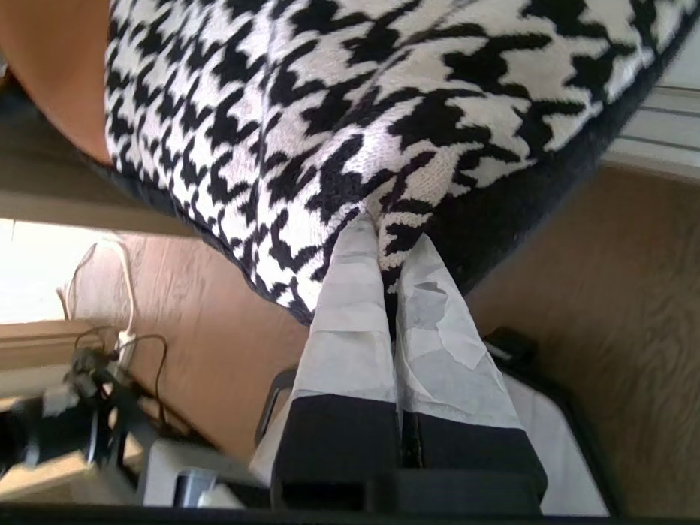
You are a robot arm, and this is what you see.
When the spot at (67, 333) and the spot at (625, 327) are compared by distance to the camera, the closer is the spot at (625, 327).
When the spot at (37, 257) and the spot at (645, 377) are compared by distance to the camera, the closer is the spot at (645, 377).
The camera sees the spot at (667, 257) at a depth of 659 mm.
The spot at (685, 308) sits 650 mm from the camera.
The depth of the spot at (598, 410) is 737 mm.
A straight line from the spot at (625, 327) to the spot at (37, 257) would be 2170 mm long.
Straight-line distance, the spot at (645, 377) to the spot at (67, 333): 1737 mm.
